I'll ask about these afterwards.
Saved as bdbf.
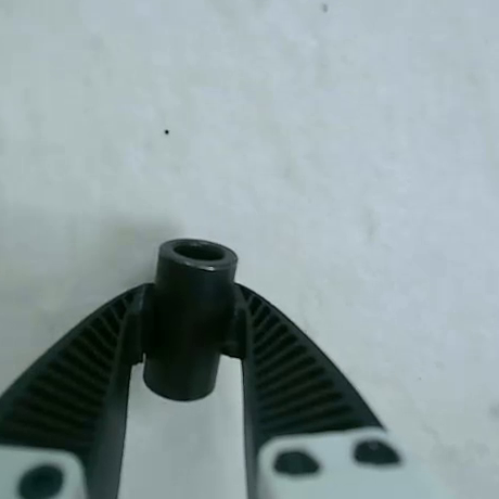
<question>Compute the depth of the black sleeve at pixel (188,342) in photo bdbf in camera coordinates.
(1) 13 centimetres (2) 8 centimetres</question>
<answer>1</answer>
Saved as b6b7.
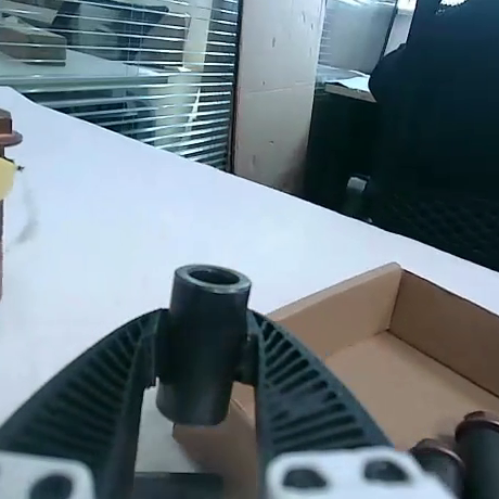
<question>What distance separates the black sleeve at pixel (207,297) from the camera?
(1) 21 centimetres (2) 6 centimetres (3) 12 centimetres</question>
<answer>3</answer>
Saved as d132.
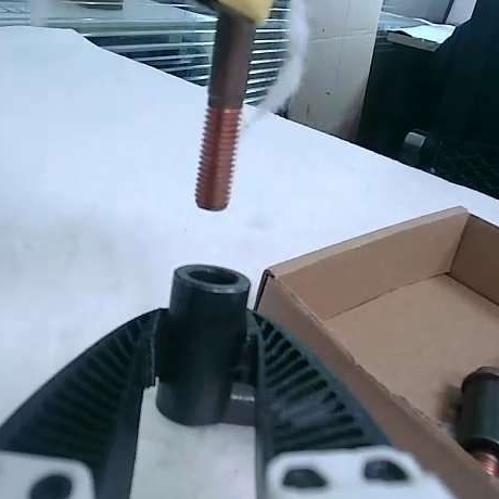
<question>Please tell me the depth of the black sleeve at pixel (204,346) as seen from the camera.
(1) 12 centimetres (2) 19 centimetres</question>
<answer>1</answer>
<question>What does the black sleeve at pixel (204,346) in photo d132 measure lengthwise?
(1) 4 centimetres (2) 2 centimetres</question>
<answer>1</answer>
